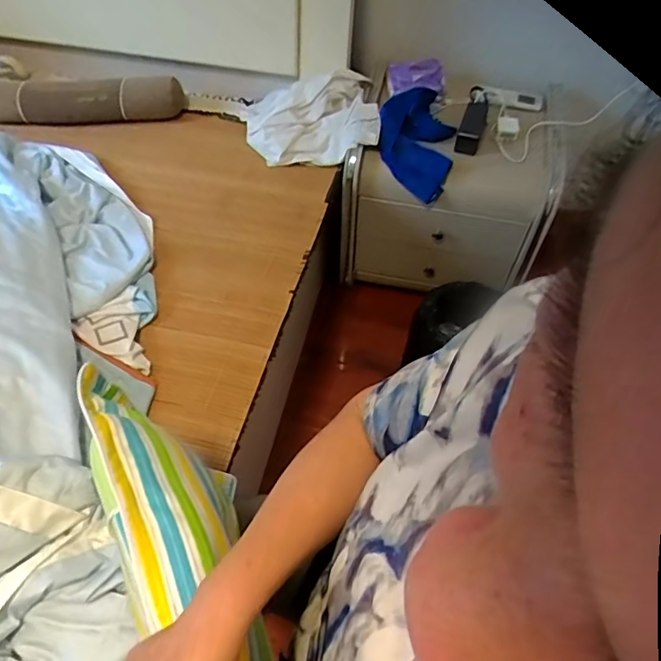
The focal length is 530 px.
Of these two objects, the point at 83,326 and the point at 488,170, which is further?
the point at 488,170

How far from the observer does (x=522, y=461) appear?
0.101m

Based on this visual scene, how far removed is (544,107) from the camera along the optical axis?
1328 mm

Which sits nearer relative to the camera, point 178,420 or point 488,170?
point 178,420

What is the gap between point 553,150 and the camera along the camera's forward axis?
4.113 ft

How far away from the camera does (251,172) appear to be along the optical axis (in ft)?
4.151

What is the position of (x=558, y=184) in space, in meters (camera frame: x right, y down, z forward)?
(0.519, -0.333, 1.209)

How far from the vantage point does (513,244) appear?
1.296 meters

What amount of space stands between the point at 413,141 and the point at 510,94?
348mm

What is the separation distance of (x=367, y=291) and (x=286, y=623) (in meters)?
1.014

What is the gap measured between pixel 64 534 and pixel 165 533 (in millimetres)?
326

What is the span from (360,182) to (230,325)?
504 millimetres

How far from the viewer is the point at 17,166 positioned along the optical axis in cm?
115.1

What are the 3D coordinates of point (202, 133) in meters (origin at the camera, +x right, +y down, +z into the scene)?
(-0.337, -0.516, 1.392)

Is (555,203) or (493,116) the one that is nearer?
(555,203)

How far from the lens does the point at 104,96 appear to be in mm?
1365

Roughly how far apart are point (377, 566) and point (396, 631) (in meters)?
0.039

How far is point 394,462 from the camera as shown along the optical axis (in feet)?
1.240

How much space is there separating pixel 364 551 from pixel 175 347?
666 mm

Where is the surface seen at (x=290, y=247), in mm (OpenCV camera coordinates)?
(-85, -176, 1115)

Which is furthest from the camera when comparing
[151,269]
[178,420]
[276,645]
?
[151,269]

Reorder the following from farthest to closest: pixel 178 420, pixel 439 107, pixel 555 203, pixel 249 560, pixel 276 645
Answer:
pixel 439 107 → pixel 555 203 → pixel 178 420 → pixel 276 645 → pixel 249 560

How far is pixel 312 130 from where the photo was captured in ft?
4.202
